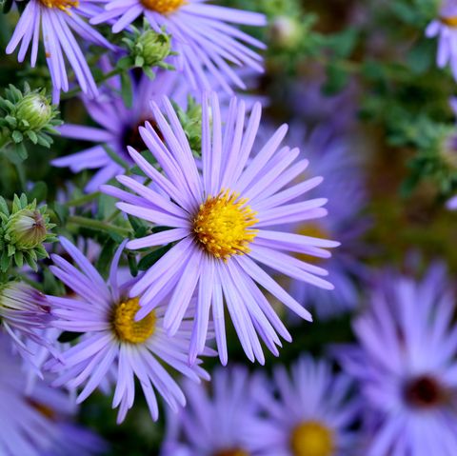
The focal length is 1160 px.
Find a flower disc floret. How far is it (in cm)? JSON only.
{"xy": [225, 225], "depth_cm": 17.1}
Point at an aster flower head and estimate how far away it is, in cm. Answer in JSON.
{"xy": [223, 226], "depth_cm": 17.0}
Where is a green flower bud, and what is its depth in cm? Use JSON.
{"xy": [27, 228], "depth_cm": 15.9}
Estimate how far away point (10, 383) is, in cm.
21.2
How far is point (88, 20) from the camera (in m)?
0.179
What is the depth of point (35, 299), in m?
0.165
